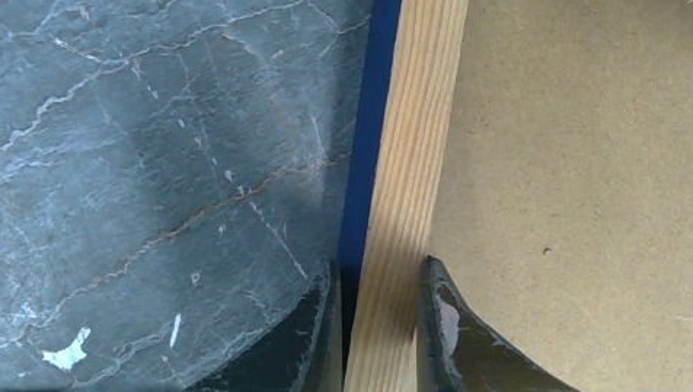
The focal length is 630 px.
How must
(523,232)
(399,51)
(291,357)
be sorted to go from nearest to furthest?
(291,357), (399,51), (523,232)

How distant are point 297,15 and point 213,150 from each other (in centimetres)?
3.6

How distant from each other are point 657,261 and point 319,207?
0.10 meters

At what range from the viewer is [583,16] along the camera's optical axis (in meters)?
0.15

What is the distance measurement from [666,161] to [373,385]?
10.1 centimetres

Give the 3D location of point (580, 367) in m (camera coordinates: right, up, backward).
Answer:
(0.066, -0.049, -0.174)

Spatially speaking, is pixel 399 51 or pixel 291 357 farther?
pixel 399 51

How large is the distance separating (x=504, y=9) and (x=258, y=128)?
0.06m

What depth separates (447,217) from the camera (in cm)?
15.5

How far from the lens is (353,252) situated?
5.63 inches

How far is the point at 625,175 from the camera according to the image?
166 millimetres

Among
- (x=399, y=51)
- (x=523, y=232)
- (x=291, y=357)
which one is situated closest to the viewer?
(x=291, y=357)

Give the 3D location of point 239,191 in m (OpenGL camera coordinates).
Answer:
(-0.024, 0.001, -0.146)

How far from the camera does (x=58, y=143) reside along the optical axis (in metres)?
0.13

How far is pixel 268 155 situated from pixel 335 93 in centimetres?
2.1

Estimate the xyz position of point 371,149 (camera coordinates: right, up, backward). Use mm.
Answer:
(6, 10, -138)

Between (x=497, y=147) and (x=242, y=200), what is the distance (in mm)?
63

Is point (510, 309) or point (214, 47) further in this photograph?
point (510, 309)

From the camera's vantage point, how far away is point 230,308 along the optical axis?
15.0 cm

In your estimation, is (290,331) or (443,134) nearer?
(290,331)

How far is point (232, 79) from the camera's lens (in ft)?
0.46

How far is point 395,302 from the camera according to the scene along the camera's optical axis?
14.3cm

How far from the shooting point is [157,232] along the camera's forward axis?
0.14 m
